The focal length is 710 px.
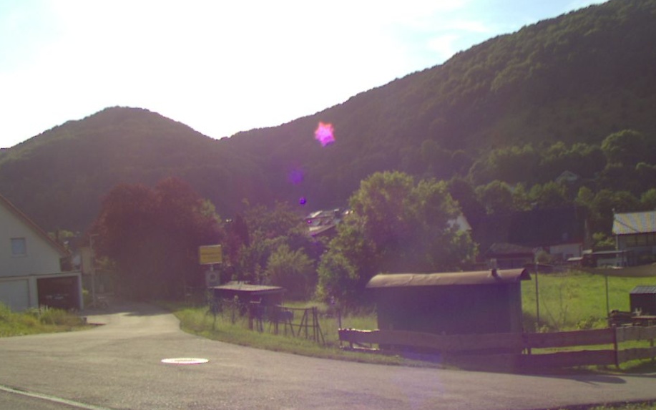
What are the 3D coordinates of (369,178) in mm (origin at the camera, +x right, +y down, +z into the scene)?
(2625, -1591, 45505)

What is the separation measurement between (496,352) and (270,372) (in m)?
6.77

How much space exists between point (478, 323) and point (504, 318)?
24.2 inches

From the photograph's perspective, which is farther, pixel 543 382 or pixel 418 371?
pixel 418 371

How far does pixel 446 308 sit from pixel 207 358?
595 cm

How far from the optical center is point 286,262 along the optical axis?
213ft

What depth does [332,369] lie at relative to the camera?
12.3 m

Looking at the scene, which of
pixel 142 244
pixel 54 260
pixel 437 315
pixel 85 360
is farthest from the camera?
pixel 142 244

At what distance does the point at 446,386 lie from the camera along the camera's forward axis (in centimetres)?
1065

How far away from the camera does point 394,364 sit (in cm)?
1393

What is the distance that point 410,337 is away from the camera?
1633 cm

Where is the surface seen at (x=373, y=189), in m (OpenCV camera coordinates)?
(2.81, -0.89, 44.98)

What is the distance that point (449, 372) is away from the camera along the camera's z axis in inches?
517

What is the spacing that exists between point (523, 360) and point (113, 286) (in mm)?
60214

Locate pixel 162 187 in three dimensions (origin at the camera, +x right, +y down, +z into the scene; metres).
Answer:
(-13.34, -1.31, 57.44)

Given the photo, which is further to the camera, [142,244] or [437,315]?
[142,244]

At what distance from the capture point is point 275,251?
7239 centimetres

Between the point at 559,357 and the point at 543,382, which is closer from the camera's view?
the point at 543,382

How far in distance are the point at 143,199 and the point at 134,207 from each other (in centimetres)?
104

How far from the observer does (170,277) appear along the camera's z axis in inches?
2101

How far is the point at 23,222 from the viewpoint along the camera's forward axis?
51.2 metres

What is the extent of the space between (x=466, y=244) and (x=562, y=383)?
31.4 m

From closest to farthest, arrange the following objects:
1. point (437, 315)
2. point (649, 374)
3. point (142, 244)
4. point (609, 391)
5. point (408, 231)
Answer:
point (609, 391) → point (649, 374) → point (437, 315) → point (408, 231) → point (142, 244)
